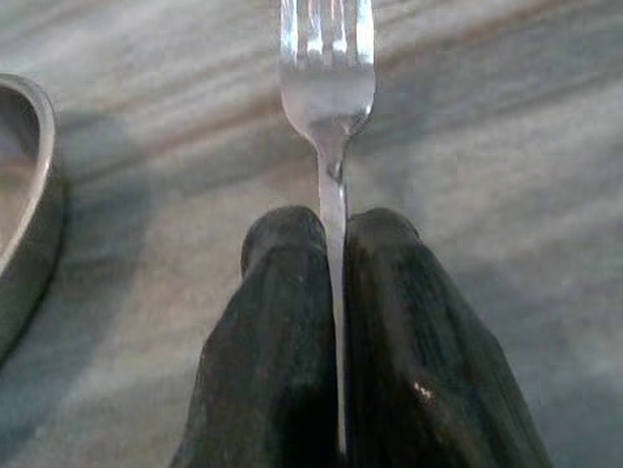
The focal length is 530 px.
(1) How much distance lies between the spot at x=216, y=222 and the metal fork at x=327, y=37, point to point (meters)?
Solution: 0.058 m
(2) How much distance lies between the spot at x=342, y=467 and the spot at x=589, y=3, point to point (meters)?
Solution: 0.132 m
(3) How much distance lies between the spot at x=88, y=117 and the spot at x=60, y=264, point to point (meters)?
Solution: 0.069 m
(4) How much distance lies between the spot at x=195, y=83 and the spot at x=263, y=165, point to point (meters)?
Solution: 0.057 m
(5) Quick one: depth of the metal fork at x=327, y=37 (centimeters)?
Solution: 14.1 cm
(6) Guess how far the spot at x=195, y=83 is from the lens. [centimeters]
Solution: 18.0 cm
